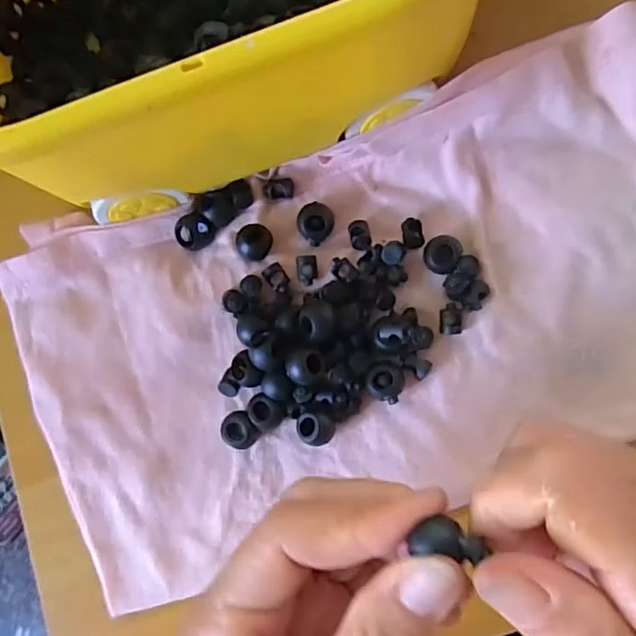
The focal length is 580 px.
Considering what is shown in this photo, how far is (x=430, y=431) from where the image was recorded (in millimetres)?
233

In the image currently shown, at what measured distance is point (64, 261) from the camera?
0.259 m

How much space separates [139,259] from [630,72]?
0.213 meters

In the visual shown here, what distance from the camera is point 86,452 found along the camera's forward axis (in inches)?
9.84

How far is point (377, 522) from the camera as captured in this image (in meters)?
0.154

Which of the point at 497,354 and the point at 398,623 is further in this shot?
the point at 497,354

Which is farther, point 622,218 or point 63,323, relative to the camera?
point 63,323

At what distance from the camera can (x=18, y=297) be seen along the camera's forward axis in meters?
0.266

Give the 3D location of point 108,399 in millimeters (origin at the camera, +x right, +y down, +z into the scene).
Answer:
(-91, 35, 252)

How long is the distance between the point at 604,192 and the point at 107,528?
0.813 ft

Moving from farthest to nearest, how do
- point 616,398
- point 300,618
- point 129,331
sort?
point 129,331 → point 616,398 → point 300,618

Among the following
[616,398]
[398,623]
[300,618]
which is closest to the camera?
[398,623]

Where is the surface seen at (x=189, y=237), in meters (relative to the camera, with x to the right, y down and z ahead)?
(-0.056, -0.035, 0.255)

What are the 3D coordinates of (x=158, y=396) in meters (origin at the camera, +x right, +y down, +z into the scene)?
(-0.069, 0.034, 0.252)

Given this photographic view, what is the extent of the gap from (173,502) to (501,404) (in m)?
0.141

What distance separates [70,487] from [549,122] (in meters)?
0.252

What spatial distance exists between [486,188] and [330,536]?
15.5 cm

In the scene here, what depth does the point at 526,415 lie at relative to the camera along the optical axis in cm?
22.9

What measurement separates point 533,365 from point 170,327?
150 millimetres

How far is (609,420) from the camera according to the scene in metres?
0.222

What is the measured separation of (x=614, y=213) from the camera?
232mm

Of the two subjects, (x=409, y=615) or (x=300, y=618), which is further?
(x=300, y=618)

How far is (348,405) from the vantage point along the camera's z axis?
0.231 m
